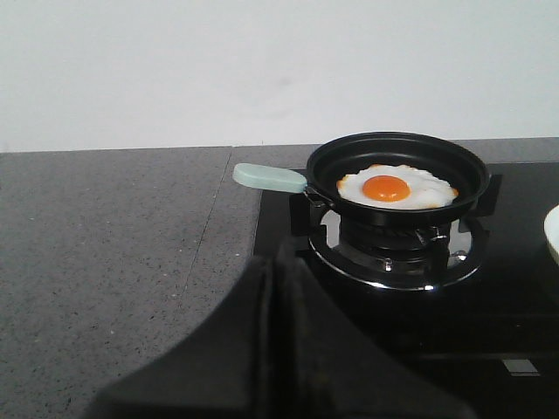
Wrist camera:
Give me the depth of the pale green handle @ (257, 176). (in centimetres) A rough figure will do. roughly 34 cm
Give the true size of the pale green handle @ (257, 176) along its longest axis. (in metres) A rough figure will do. roughly 0.06 m
